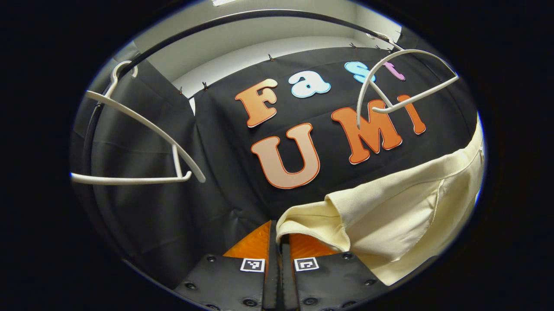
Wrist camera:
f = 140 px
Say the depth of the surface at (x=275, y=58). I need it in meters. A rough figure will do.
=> Approx. 0.77 meters
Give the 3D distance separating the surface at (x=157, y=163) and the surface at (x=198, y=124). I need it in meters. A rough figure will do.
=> Approx. 0.50 meters
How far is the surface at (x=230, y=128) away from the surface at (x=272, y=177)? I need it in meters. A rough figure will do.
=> Approx. 0.42 meters
